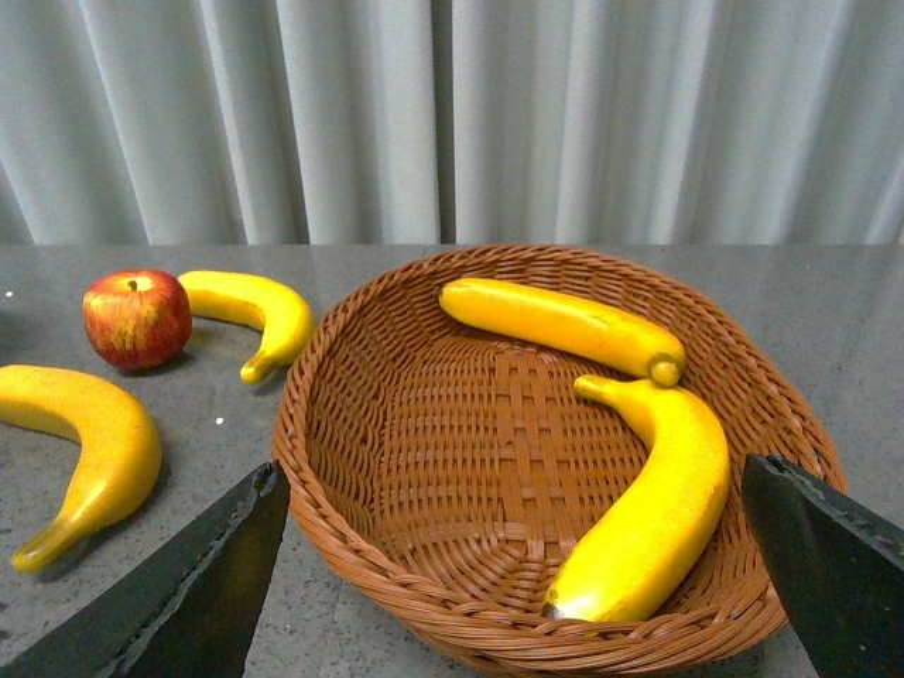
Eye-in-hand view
Is a right pan the correct fix for the curved banana at (656,502) being off-centre?

yes

Cutting a taut straight cable from the camera to each object, which object, the curved banana at (656,502) or the straight banana at (564,324), gets the longer cable?

the straight banana

If you were aiming the camera, would you swing it left or right to put the curved banana at (656,502) dead centre?

right

